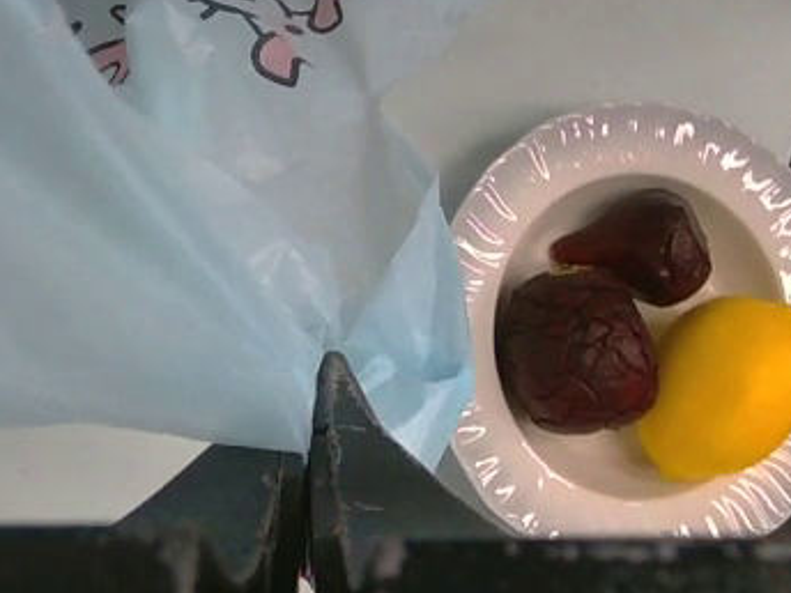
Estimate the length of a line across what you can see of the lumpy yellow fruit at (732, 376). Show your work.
True size ≈ 7.9 cm
Opposite edges: (706, 478), (753, 300)
Size in pixels = √((753 - 706)² + (478 - 300)²) = 184 px
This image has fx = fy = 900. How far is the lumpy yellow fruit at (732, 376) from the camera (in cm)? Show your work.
Distance from the camera = focal length · true size / size in pixels = 900 · 7.9 / 184 = 38.6 cm
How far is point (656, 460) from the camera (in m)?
0.40
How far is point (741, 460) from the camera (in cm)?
37.4
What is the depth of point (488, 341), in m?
0.39
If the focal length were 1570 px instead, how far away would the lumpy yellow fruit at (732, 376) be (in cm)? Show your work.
Distance from the camera = focal length · true size / size in pixels = 1570 · 7.9 / 184 = 67.4 cm
